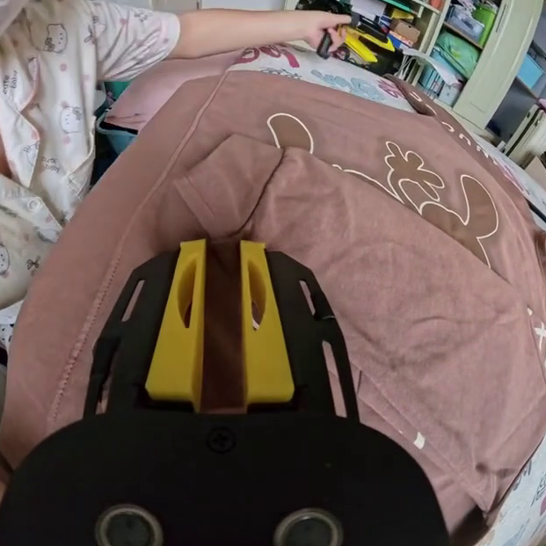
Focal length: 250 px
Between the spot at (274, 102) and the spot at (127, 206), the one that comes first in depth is the spot at (127, 206).
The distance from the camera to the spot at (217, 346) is 0.154 m.
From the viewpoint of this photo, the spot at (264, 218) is 0.199 m away.
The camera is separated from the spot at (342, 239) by 0.216 m.
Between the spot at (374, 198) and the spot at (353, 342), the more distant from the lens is the spot at (374, 198).
